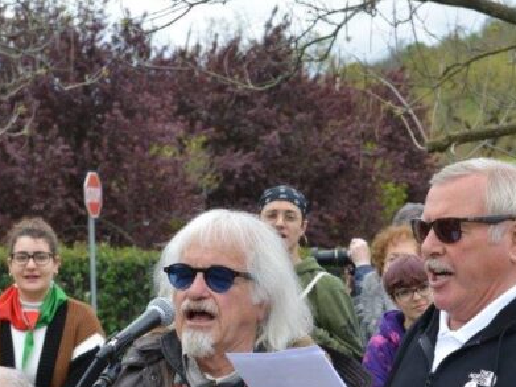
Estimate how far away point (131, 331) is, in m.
4.01
